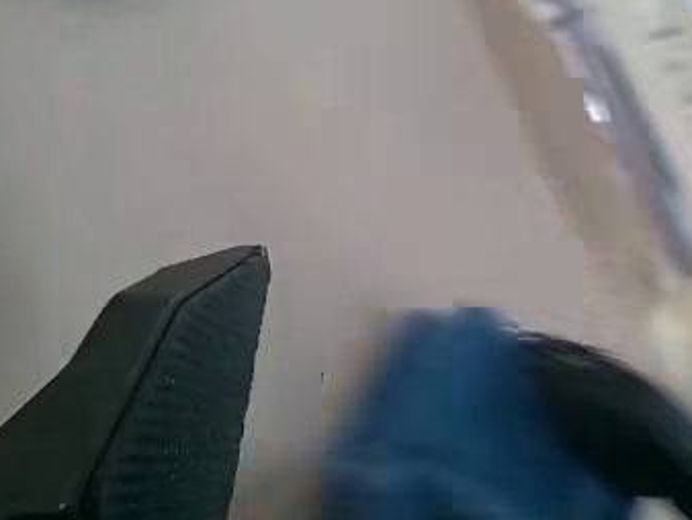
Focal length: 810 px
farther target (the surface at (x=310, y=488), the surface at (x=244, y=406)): the surface at (x=310, y=488)
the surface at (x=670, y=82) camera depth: 15.0 in
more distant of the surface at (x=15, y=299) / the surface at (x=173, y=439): the surface at (x=15, y=299)
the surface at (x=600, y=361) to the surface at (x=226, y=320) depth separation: 4.1 in
